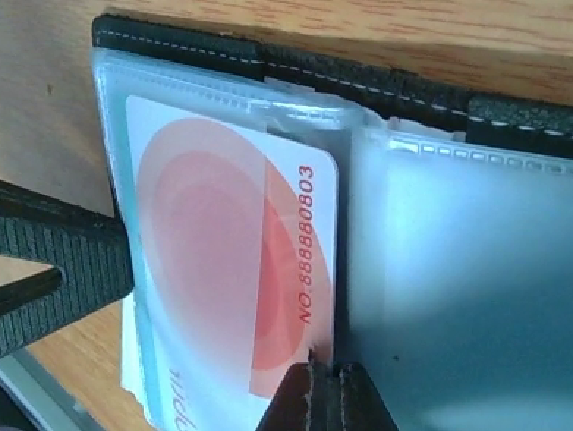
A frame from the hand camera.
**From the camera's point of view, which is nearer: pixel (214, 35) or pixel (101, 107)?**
pixel (214, 35)

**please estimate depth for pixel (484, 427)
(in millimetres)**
84

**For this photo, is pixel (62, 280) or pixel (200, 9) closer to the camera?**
pixel (200, 9)

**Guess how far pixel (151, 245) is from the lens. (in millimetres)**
129

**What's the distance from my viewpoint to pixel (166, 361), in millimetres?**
140

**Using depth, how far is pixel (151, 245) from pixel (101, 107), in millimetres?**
32

